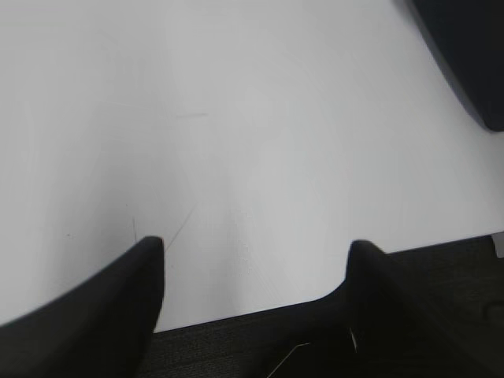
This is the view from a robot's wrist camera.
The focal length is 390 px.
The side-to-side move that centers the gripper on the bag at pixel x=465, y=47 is 21.1 cm to the right.
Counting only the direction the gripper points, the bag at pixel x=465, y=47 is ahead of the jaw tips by 31.9 cm.
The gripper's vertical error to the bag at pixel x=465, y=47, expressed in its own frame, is 5.5 cm up.
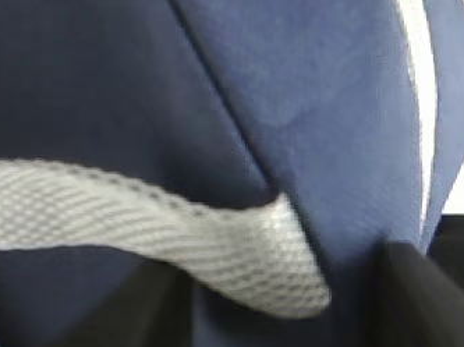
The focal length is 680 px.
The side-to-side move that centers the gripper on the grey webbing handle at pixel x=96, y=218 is 3.0 cm to the left.
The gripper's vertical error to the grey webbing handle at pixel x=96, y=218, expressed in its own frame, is 2.7 cm up.
